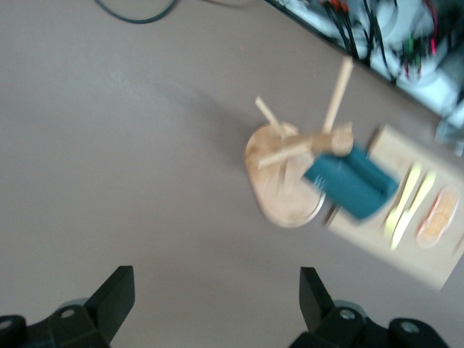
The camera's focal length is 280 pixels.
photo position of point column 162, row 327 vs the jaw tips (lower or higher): Lower
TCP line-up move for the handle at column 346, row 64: Right 12.7 centimeters, then up 16.8 centimeters
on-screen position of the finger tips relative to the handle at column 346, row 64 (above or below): Below
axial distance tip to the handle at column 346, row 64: 14.2 centimeters
